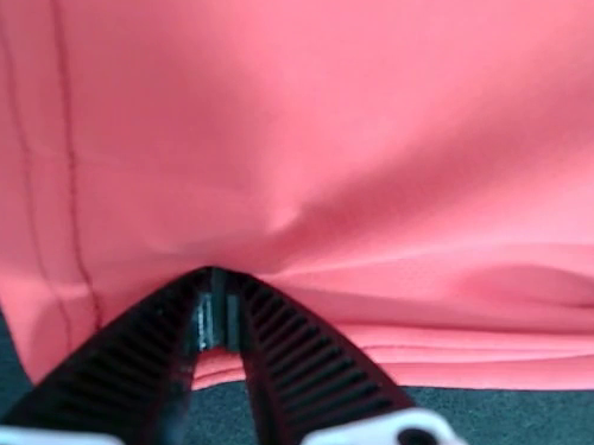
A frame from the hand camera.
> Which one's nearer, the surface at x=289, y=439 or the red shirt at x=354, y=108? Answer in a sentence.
Of the surface at x=289, y=439 and the red shirt at x=354, y=108, the camera is closer to the surface at x=289, y=439.
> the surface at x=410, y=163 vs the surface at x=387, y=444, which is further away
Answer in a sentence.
Between the surface at x=410, y=163 and the surface at x=387, y=444, the greater distance from the camera belongs to the surface at x=410, y=163.
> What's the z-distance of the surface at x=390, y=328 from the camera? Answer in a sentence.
Along the camera's viewing axis, the surface at x=390, y=328 is 14.6 cm out.
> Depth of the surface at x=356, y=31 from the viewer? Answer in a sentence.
Seen from the camera, the surface at x=356, y=31 lies at a depth of 10.6 cm.
